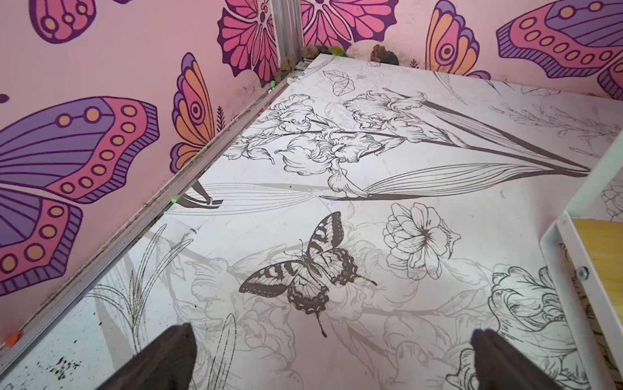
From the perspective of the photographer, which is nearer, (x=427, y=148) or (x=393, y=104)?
(x=427, y=148)

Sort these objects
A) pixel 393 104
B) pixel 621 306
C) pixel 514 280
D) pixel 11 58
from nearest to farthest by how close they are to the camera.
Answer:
1. pixel 621 306
2. pixel 514 280
3. pixel 11 58
4. pixel 393 104

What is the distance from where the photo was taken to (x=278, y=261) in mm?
221

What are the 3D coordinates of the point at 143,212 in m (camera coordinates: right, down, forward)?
(-0.181, 0.016, 0.334)

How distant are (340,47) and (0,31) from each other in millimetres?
374

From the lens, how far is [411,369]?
16.7 cm

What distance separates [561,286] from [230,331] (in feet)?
0.695

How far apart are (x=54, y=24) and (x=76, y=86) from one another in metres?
0.043

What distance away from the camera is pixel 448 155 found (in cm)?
27.2

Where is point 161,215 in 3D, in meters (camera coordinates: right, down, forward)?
(-0.126, 0.015, 0.261)

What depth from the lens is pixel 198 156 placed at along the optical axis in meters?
0.383

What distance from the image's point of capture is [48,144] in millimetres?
244

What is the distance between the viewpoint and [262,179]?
27.8cm

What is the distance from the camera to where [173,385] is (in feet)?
0.284

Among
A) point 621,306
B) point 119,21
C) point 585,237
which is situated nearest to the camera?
point 621,306

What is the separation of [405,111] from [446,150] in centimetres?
7.3

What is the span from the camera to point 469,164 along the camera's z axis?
0.261 m

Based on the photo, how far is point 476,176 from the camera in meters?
0.252

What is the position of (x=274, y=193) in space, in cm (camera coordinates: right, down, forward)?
(-3.2, -0.2, 26.4)

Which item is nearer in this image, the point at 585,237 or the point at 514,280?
the point at 585,237

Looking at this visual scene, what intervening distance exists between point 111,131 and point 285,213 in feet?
0.593

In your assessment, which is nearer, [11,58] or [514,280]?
[514,280]

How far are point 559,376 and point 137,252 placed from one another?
286mm
